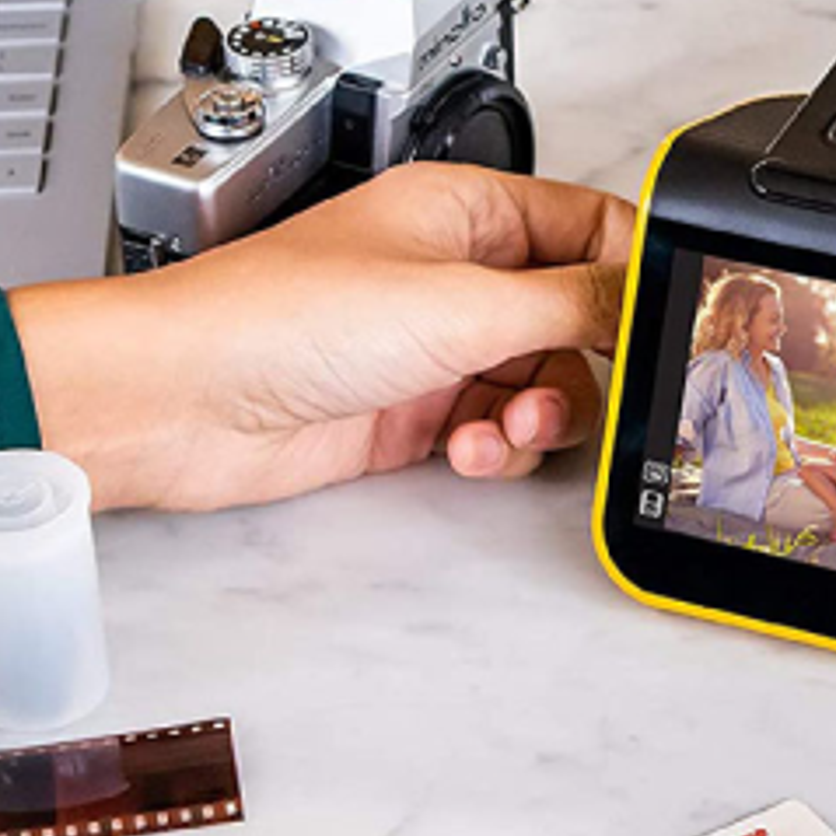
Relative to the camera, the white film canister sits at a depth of 77.1 cm.
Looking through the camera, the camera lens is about 89.1 cm away.
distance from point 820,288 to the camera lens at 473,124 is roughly 13.2 cm
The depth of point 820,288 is 79.5 cm.
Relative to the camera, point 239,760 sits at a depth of 78.5 cm.
